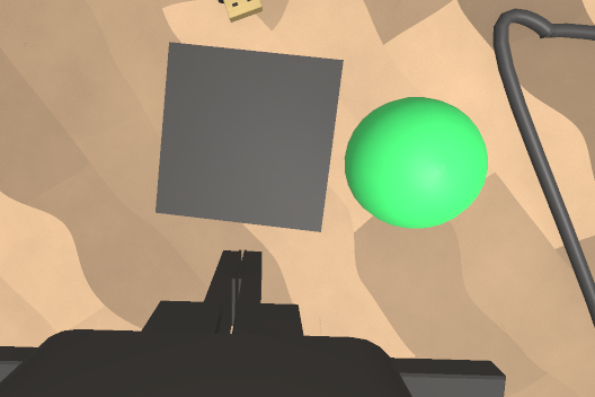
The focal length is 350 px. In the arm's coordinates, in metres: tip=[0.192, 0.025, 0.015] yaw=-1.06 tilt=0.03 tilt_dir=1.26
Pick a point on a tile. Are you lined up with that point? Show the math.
Tile: at (247, 135)
Where the gripper would land: (248, 247)
Error right in the picture ≈ -0.001 m
Error up in the picture ≈ 0.060 m
Picture right, in the arm's axes = (cos(yaw), sin(yaw)) = (cos(-1.06), sin(-1.06)) = (0.489, -0.872)
Picture up, in the arm's axes = (-sin(yaw), cos(yaw)) = (0.872, 0.489)
Move = error right * picture right + error up * picture up = -0.001 * (0.489, -0.872) + 0.060 * (0.872, 0.489) = (0.052, 0.030) m
Target = tip + move = (0.192, 0.025) + (0.052, 0.030) = (0.244, 0.055) m
Distance to move = sqrt(0.052^2 + 0.030^2) = 0.060 m
Lined up (within 0.02 m)? 0.060 >= 0.02, so no
